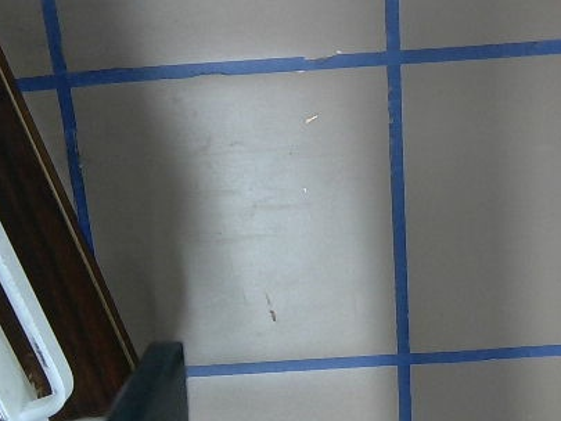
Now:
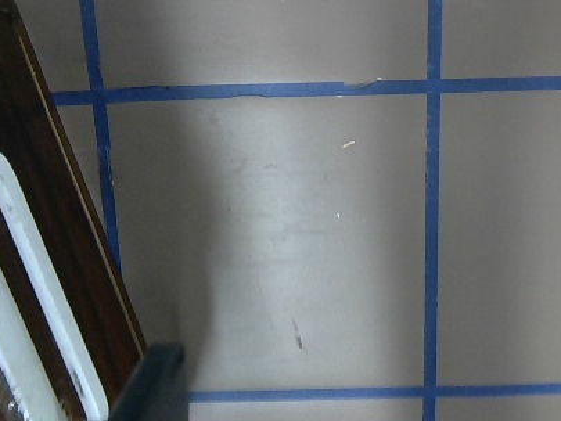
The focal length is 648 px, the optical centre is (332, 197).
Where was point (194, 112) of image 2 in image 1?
[157, 93]
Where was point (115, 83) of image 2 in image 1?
[78, 67]
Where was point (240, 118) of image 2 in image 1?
[203, 97]
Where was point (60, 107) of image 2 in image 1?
[25, 92]
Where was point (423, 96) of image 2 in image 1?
[383, 68]
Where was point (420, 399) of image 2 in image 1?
[394, 367]
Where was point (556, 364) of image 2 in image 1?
[528, 329]
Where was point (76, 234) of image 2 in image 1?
[45, 216]
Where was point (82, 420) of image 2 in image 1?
[50, 393]
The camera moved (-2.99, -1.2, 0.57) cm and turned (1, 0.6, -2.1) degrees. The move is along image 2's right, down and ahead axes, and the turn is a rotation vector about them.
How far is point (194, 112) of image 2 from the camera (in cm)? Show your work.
Same point in image 1: (157, 93)
Lens distortion: small
Corrected for the turn = (157, 93) rotated by (-1, -0.6, 2.1) degrees = (154, 98)
Shift in x = 154 - 194 = -40 px
Pixels from centre = 154 - 332 = -178 px
Depth = (focal length * move right - pixels from centre * move ahead) / shift = (648 * (-2.99) - (-178) * 0.57) / (-40) = (-1937.52 - (-101.46)) / (-40) = -1836.06 / (-40) = 45.9 cm
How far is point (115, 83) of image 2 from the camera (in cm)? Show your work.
Same point in image 1: (78, 67)
Lens distortion: small
Corrected for the turn = (78, 67) rotated by (-1, -0.6, 2.1) degrees = (76, 69)
Shift in x = 76 - 115 = -39 px
Pixels from centre = 76 - 332 = -256 px
Depth = (focal length * move right - pixels from centre * move ahead) / shift = (648 * (-2.99) - (-256) * 0.57) / (-39) = (-1937.52 - (-145.92)) / (-39) = -1791.6 / (-39) = 45.9 cm
